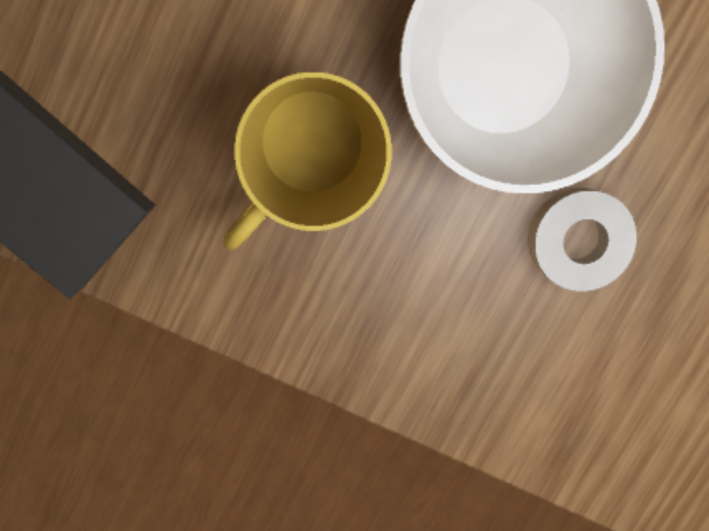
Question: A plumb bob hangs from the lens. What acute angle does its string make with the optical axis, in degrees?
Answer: 13°

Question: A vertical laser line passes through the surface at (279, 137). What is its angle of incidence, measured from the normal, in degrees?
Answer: 0°

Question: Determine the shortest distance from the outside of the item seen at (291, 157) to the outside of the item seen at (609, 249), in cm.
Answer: 13 cm

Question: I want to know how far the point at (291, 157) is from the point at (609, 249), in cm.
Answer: 23 cm

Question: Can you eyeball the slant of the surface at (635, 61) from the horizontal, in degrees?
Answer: 78°

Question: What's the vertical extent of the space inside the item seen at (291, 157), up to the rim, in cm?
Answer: 11 cm

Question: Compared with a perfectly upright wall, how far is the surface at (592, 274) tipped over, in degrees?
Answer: 90°

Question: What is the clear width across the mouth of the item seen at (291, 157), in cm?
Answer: 8 cm

